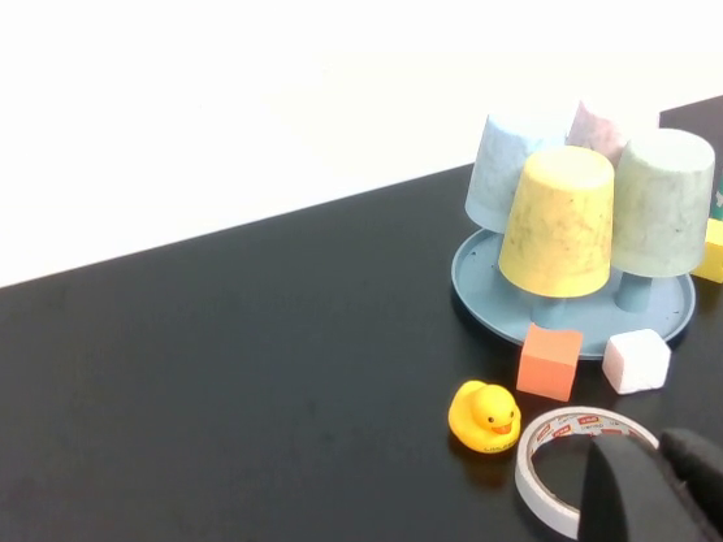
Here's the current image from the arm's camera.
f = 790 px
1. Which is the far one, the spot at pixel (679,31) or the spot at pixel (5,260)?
The spot at pixel (679,31).
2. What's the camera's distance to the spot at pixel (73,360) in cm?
~57.0 cm.
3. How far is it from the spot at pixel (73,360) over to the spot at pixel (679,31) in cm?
~74.5 cm.
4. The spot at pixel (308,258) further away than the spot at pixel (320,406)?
Yep.
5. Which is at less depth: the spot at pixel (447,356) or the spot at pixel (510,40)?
The spot at pixel (447,356).
